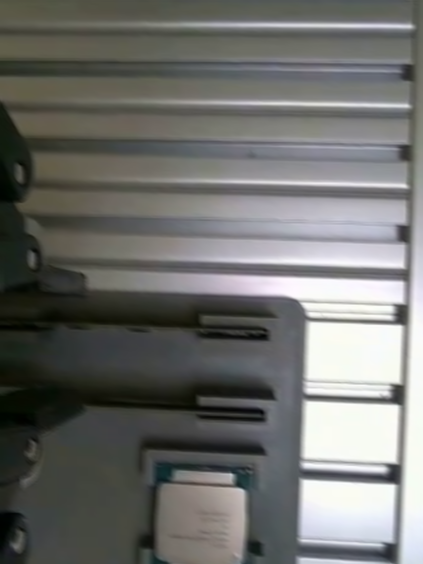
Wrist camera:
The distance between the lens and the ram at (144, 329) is 23 centimetres.
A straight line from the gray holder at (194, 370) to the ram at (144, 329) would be 3 centimetres long.
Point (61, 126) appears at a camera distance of 26 centimetres.
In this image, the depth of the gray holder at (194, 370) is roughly 24 centimetres.
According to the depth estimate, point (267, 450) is 24 centimetres from the camera.
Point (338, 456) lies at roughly 25 centimetres from the camera.
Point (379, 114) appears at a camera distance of 25 centimetres.
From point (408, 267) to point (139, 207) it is 14 centimetres.
